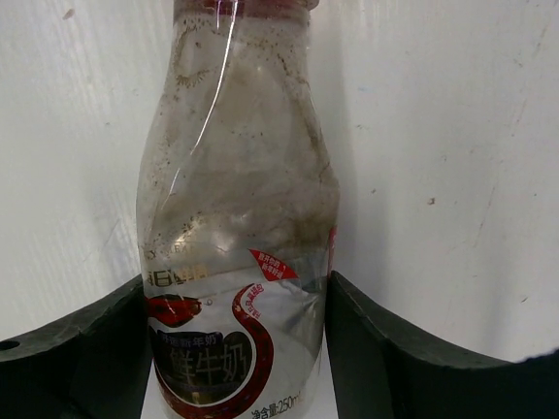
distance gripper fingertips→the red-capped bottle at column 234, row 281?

It measures 43 millimetres.

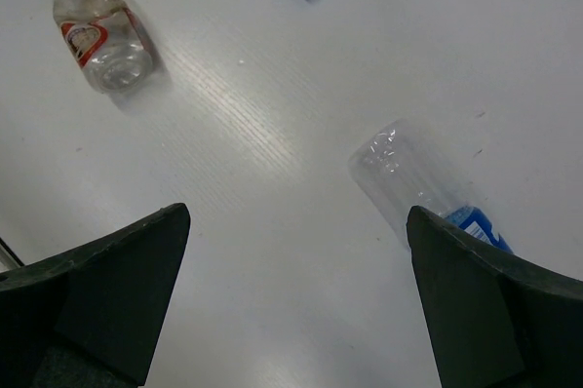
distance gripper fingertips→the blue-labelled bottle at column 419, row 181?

It measures 231 millimetres.

